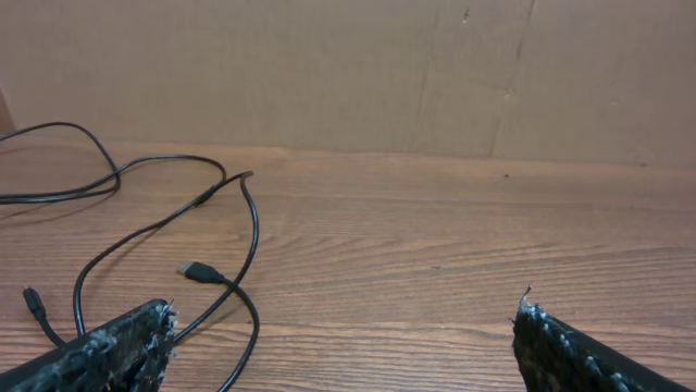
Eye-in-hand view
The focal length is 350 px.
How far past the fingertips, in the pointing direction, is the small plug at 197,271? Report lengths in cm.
approximately 19.6 centimeters
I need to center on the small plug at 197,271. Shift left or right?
left
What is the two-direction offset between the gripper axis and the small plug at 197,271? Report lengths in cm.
left by 14.3 centimeters, then down by 13.7 centimeters
